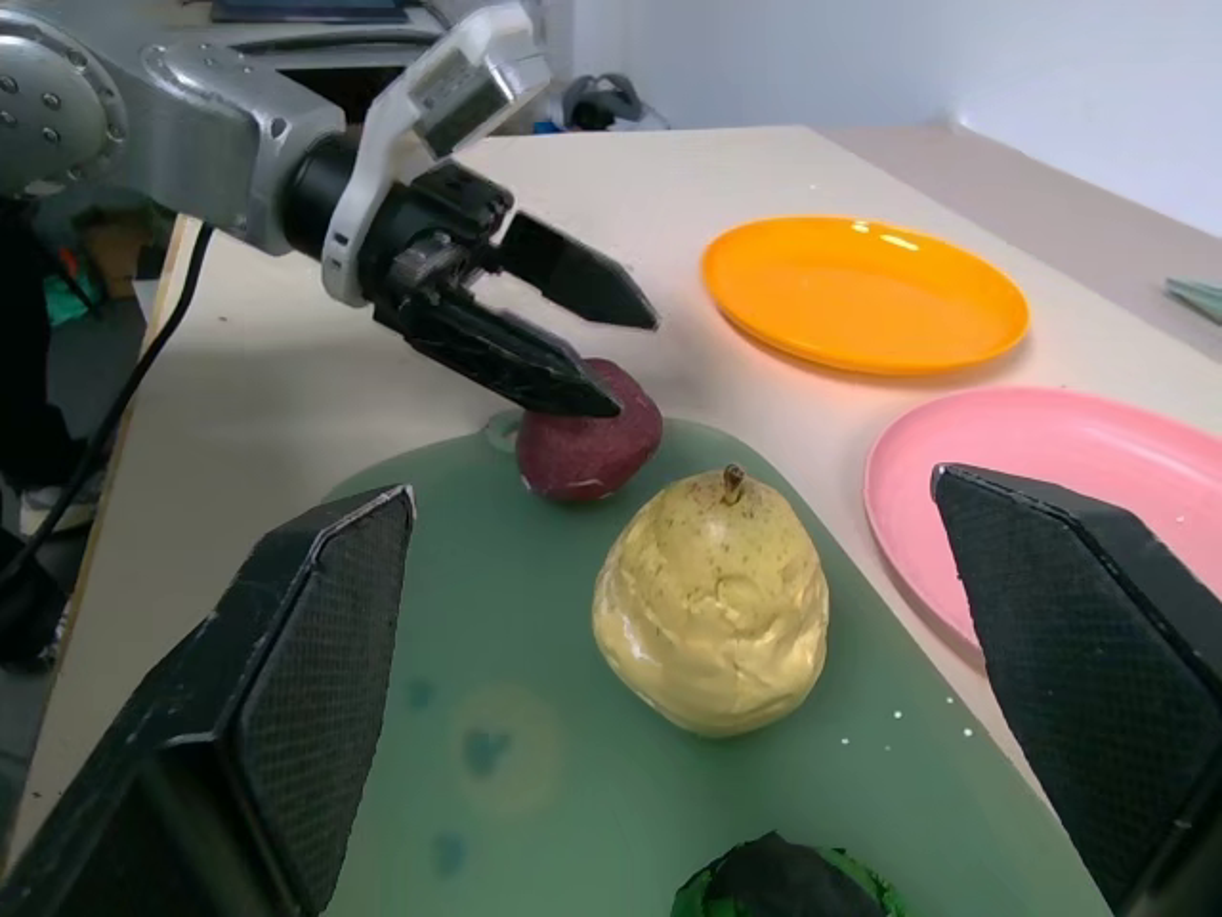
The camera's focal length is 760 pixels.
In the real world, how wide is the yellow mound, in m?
roughly 0.07m
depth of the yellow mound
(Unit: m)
roughly 0.20m
